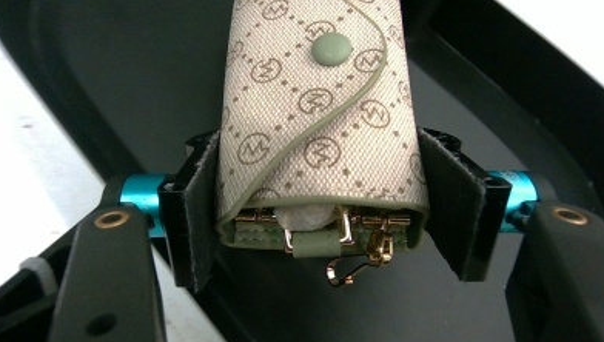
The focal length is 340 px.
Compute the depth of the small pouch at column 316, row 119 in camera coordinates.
8.7 cm
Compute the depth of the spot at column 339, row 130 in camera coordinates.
8.7 cm
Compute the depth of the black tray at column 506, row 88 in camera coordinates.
14.6 cm
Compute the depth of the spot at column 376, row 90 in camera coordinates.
9.3 cm
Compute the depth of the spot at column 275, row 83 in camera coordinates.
9.4 cm
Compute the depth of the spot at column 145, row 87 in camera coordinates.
13.5 cm
